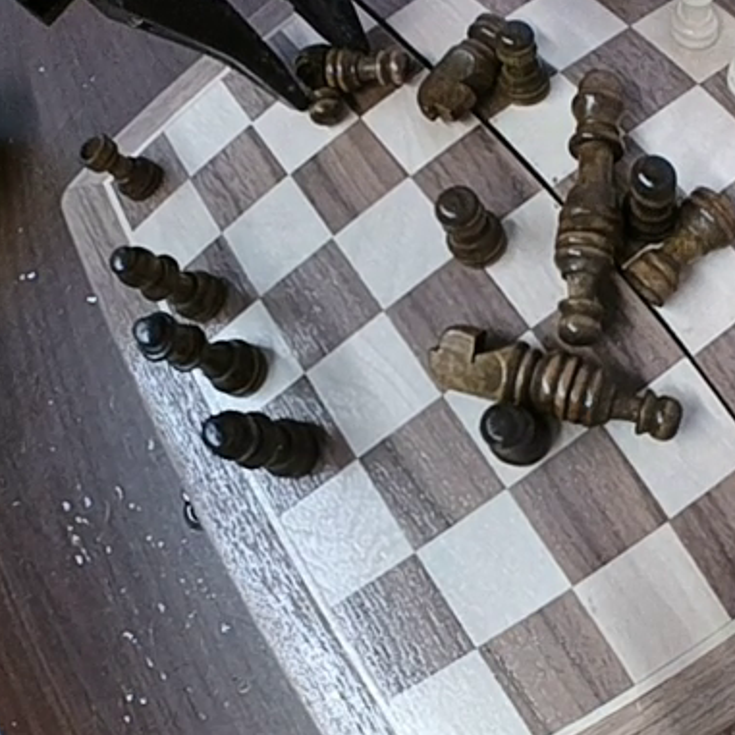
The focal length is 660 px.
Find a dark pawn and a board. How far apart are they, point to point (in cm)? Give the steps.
Dark pawn: at (284, 446), depth ≈ 17.4 cm
Board: at (606, 598), depth ≈ 15.5 cm
Gap across the image ≈ 9.1 cm
Depth gap = 17.4 - 15.5 = 1.9 cm
Total distance = sqrt(gap across the image^2 + depth gap^2) = sqrt(9.1^2 + 1.9^2) = 9.3 cm
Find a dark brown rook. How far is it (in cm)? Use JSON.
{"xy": [139, 176], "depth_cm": 21.6}
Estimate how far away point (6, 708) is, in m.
0.249
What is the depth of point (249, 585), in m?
0.188
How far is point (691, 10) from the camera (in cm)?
15.2
